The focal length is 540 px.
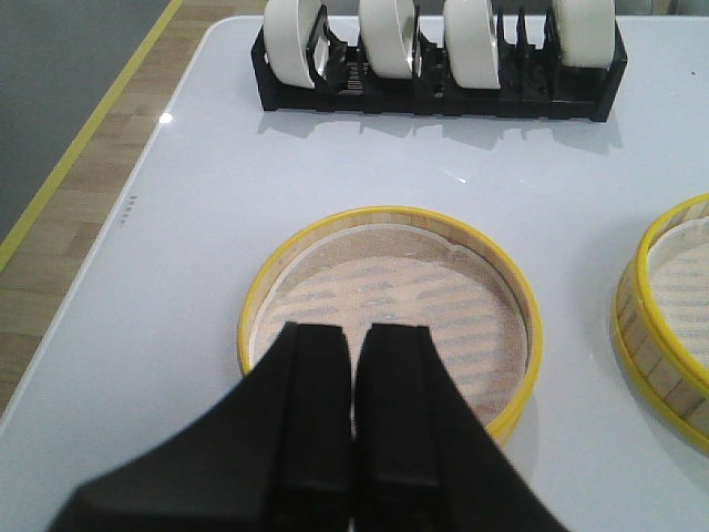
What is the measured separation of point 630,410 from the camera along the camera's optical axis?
41.1 cm

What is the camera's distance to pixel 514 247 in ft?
1.700

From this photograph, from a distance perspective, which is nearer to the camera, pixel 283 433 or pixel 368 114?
pixel 283 433

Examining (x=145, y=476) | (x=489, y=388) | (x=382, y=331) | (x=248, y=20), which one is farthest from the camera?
(x=248, y=20)

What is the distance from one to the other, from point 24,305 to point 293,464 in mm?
1698

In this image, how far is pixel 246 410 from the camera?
82mm

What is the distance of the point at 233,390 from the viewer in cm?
8.7

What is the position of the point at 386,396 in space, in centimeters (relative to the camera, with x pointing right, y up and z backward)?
(0.5, -2.6, -9.0)

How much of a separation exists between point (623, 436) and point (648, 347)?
0.222 ft

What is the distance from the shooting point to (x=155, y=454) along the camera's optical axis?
71 millimetres

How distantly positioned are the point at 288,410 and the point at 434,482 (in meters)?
0.025

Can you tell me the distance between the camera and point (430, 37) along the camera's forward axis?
745mm

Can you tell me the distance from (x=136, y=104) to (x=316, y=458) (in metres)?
2.202

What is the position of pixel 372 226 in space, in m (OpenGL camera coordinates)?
(0.016, 0.013, -0.487)

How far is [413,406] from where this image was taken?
0.288 ft

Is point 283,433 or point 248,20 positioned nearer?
point 283,433

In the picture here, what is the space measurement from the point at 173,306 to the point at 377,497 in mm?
458

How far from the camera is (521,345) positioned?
1.338 ft

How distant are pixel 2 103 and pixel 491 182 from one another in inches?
63.78

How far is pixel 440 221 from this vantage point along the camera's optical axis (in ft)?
1.527

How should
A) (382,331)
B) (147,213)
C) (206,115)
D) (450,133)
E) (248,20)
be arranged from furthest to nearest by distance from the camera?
(248,20)
(206,115)
(450,133)
(147,213)
(382,331)

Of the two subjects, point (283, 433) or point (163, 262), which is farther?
point (163, 262)

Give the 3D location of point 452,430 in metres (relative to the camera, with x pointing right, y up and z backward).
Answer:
(0.015, -0.029, -0.082)
